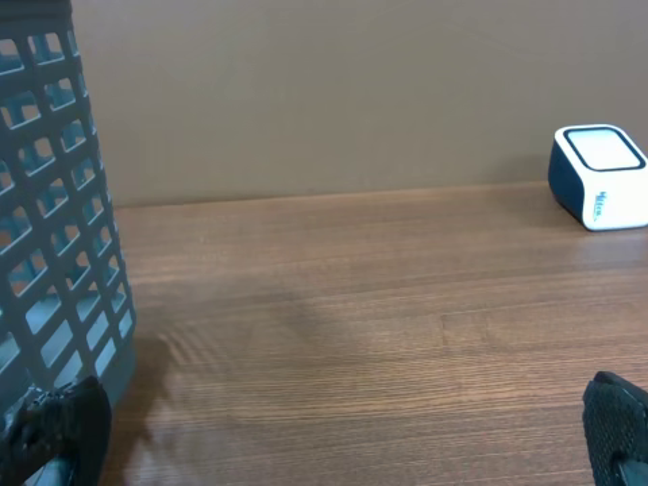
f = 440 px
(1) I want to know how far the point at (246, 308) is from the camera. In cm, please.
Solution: 41.9 cm
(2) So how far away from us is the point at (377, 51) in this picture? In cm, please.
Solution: 53.9 cm
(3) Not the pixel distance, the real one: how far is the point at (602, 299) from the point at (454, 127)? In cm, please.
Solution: 30.2 cm
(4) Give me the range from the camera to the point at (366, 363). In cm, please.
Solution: 34.0 cm
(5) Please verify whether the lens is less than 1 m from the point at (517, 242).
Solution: yes
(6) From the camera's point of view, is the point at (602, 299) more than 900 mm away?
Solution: no
